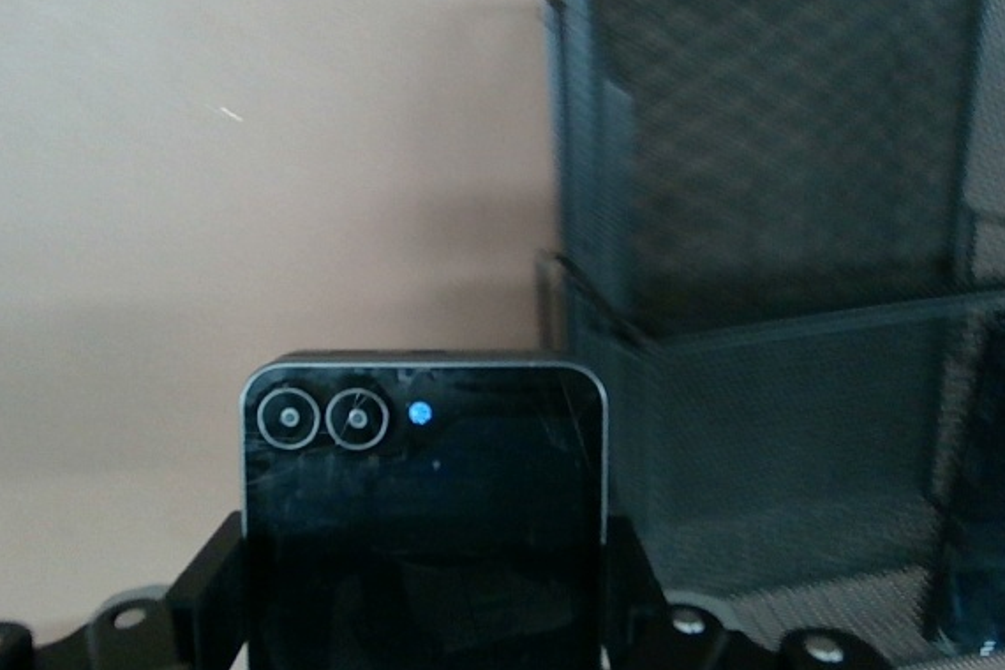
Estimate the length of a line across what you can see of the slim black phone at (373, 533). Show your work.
Actual size ~ 7.2 cm
Edge pixels: (245, 533), (603, 533)
Size in the image = 603 - 245 = 358 px
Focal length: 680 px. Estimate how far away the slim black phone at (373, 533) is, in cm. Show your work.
Distance = focal length * actual size / size in the image = 680 * 7.2 / 358 = 13.7 cm
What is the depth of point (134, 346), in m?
0.36
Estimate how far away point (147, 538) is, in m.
0.39
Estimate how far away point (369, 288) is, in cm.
37.0
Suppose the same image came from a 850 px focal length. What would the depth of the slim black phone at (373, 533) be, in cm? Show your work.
Distance = focal length * actual size / size in the image = 850 * 7.2 / 358 = 17.1 cm
